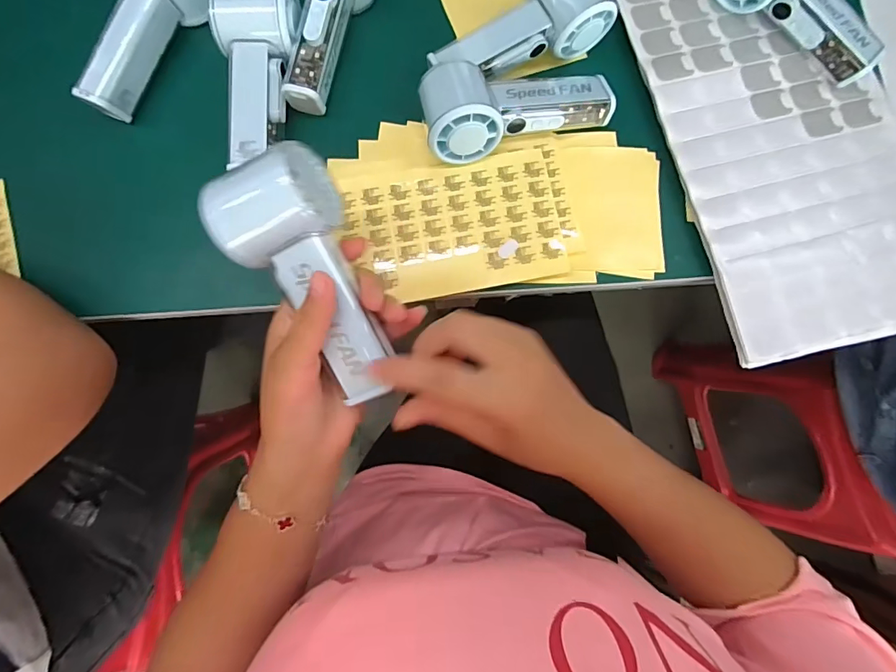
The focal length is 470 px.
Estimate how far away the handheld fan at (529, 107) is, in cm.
36.4
